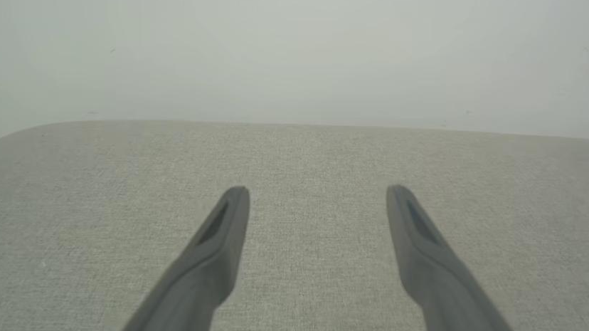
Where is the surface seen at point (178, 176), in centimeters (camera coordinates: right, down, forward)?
(-11.0, 1.1, 34.5)

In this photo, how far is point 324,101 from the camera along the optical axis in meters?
0.626

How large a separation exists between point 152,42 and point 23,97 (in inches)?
10.45

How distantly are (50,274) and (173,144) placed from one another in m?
0.193

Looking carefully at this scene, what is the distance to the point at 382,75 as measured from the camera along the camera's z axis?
60.0 centimetres

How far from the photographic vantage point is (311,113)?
64.0 cm

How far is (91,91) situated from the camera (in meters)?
0.638

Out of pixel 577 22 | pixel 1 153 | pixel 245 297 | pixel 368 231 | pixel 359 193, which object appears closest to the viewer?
pixel 245 297

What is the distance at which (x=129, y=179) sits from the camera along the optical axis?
1.122 ft

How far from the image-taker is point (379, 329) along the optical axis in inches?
8.10

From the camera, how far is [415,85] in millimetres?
605

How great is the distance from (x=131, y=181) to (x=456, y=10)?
529mm

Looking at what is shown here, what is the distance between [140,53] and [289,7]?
257 millimetres

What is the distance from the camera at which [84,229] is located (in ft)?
0.920

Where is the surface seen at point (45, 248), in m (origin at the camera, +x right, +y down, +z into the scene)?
(-0.180, 0.060, 0.265)

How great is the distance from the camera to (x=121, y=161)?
14.67 inches

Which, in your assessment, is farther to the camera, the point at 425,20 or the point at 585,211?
the point at 425,20

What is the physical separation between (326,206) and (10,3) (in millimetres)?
607

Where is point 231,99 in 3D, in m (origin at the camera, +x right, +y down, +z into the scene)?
(-0.110, -0.118, 0.633)

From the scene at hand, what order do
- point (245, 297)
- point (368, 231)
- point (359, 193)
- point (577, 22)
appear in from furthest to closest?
point (577, 22) → point (359, 193) → point (368, 231) → point (245, 297)

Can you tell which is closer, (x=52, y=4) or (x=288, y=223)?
(x=288, y=223)

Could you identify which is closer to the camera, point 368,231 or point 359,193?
point 368,231

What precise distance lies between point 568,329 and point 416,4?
0.496 meters
